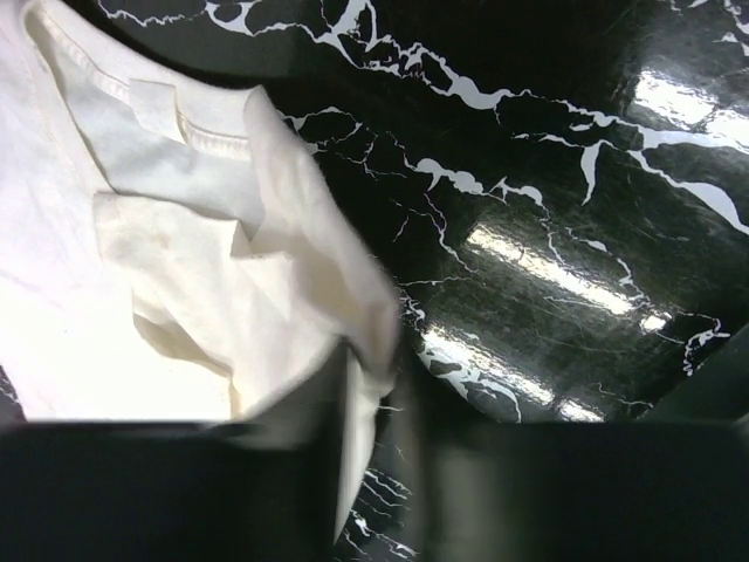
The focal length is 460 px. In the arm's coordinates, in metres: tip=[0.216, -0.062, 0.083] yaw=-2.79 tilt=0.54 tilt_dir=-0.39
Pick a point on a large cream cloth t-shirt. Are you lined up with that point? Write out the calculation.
Large cream cloth t-shirt: at (185, 269)
Where the gripper would land: (440, 254)
Gap right in the image ≈ -0.152 m
Gap up in the image ≈ -0.035 m
Image right, in the arm's axes = (cos(yaw), sin(yaw)) = (cos(-2.79), sin(-2.79)) = (-0.939, -0.344)
Image up, in the arm's axes = (-sin(yaw), cos(yaw)) = (0.344, -0.939)
Move = gap right × image right + gap up × image up = -0.152 × (-0.939, -0.344) + (-0.035) × (0.344, -0.939) = (0.131, 0.085) m
New position = tip + move = (0.216, -0.062) + (0.131, 0.085) = (0.347, 0.023) m
Length of the move = √(0.131² + 0.085²) = 0.156 m
Lined up (within 0.02 m)? 0.156 ≥ 0.02, so no
